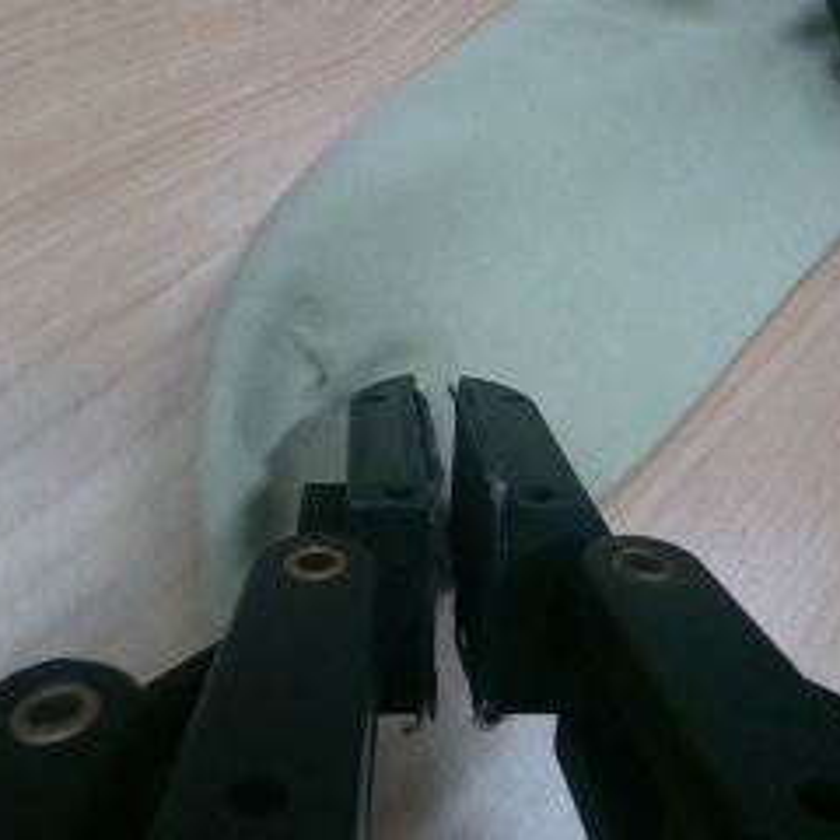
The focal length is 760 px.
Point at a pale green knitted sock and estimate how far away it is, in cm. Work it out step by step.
Position in the image: (551, 232)
Edge pixels: (380, 108), (681, 415)
Span in the image = sqrt((681 - 380)^2 + (415 - 108)^2) = 430 px
Physical span ≈ 6.9 cm
Distance from the camera = focal length * physical span / span in the image = 760 * 6.9 / 430 = 12.2 cm
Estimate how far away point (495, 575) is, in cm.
7.6
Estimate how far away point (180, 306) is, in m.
0.12
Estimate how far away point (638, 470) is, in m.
0.11
